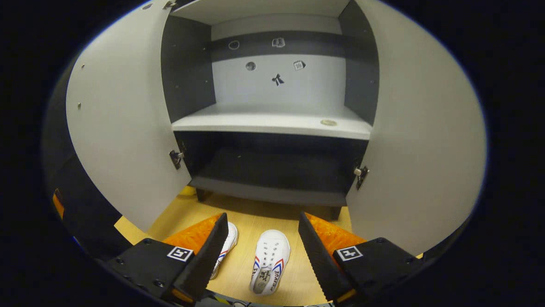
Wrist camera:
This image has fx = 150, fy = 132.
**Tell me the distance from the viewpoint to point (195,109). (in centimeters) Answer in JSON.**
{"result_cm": 42.4}

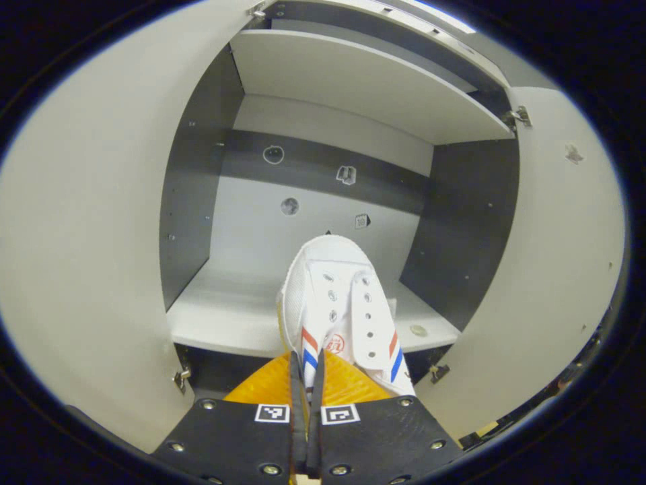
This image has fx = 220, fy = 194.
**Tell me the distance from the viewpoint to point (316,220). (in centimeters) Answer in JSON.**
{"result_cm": 45.7}

